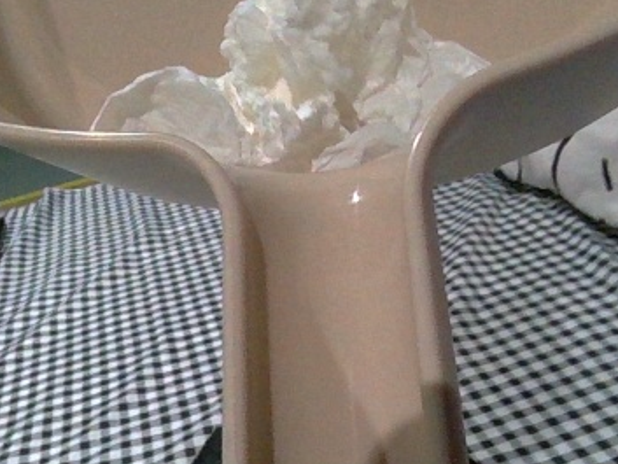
* **nearer the camera, the trash @ (314, 69) or the surface at (571, 438):** the trash @ (314, 69)
* **nearer the camera, the surface at (167, 414) or the surface at (240, 373):** the surface at (240, 373)
* **nearer the camera, the beige dustpan @ (60, 32) or the surface at (501, 79):** the surface at (501, 79)
* **nearer the camera, the surface at (415, 391) or the surface at (83, 331):** the surface at (415, 391)
* **estimated depth of the surface at (561, 84):** 9.9 cm
